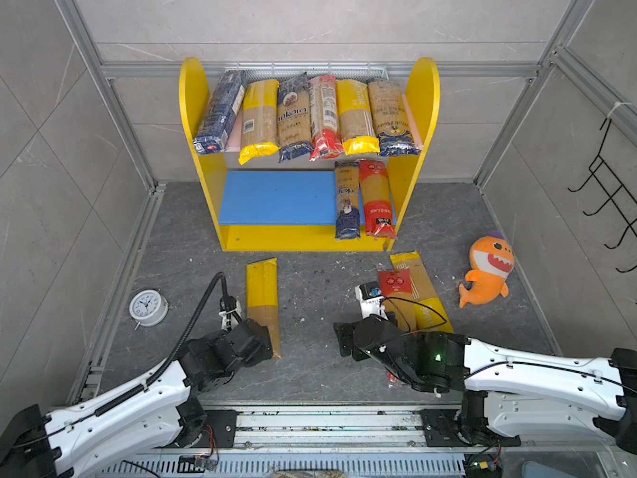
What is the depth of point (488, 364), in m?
0.50
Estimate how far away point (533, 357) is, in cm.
48.5
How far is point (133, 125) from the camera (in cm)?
109.2
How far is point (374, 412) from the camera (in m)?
0.78
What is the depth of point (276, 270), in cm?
99.0
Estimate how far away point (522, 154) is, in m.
1.07
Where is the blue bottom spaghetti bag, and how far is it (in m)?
(395, 131), 0.711 m
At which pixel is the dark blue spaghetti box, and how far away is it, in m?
(222, 103), 0.754 m
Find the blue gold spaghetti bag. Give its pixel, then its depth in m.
(348, 227), 0.881 m
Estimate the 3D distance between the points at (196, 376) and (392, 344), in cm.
31.3
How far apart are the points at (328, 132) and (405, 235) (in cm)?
53.6
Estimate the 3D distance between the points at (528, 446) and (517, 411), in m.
0.25
